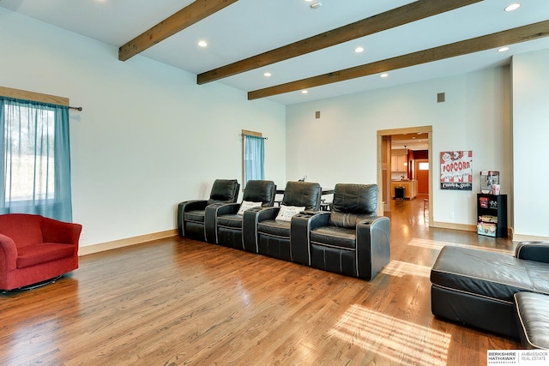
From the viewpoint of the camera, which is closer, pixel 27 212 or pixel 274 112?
pixel 27 212

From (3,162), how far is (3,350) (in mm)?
2563

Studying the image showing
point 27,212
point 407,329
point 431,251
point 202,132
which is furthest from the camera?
point 202,132

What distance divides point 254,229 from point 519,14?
186 inches

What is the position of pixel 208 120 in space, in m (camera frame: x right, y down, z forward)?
(-1.48, -1.42, 6.01)

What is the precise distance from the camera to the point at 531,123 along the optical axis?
460 cm

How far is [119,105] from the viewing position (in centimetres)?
452

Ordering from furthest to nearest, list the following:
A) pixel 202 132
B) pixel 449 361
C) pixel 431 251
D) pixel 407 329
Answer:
pixel 202 132 → pixel 431 251 → pixel 407 329 → pixel 449 361

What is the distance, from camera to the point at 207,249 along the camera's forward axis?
4.43 metres

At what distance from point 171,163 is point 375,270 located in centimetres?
416

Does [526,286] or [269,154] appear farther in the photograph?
[269,154]

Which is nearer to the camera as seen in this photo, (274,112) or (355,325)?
(355,325)

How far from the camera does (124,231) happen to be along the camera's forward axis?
461cm

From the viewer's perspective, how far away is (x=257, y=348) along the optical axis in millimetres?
1887

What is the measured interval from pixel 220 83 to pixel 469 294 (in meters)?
5.99

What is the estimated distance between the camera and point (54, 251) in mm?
2980

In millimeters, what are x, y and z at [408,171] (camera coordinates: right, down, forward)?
(7434, -665, 14727)

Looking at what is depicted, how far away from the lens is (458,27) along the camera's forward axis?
12.8 feet

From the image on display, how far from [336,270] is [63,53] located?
194 inches

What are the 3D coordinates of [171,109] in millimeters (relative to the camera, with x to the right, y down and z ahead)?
(-2047, -1461, 5266)

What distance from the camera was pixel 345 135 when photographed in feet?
23.8

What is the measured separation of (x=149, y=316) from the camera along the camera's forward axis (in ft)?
7.61

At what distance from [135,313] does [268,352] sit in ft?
4.32
